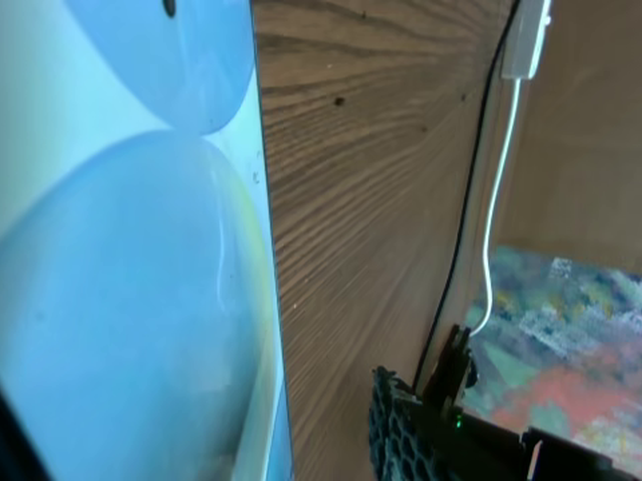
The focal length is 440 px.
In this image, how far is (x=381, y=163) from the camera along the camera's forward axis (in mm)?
181

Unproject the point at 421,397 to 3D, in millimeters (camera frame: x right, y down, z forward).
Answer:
(97, 151, 426)

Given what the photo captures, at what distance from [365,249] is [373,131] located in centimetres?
5.0

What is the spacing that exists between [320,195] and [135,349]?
79 millimetres

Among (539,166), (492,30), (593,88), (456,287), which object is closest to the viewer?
(492,30)

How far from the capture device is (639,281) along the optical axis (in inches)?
32.00

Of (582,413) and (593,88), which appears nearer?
(593,88)

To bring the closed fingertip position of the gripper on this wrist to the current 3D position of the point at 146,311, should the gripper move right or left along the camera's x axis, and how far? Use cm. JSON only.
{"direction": "left", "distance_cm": 2.1}

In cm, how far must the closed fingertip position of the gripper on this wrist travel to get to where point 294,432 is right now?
7.6

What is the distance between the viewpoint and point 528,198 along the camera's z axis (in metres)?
0.835

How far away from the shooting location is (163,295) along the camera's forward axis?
0.247ft

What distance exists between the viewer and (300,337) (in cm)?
14.6

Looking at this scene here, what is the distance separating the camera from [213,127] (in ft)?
0.261

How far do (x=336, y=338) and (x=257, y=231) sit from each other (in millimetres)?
89

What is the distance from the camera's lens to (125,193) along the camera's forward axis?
63 mm

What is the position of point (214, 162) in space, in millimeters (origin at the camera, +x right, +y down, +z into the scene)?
(-20, -15, 82)

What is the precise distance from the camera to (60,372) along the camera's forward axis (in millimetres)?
58

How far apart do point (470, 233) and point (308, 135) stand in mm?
384

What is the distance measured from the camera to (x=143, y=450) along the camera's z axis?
6.7cm

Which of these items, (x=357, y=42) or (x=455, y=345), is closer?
(x=357, y=42)

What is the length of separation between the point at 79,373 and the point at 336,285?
0.372 ft

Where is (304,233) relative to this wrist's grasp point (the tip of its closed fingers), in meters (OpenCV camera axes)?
(0.004, -0.036, 0.038)

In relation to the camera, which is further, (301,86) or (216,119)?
(301,86)

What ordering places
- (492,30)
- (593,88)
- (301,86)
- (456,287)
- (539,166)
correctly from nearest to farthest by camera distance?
(301,86)
(492,30)
(456,287)
(593,88)
(539,166)

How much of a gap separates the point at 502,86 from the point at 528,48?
0.143 feet

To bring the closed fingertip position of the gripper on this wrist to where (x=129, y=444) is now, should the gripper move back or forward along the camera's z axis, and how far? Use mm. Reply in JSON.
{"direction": "back", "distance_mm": 33}

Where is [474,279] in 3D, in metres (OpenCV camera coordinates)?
(0.204, 0.053, 0.601)
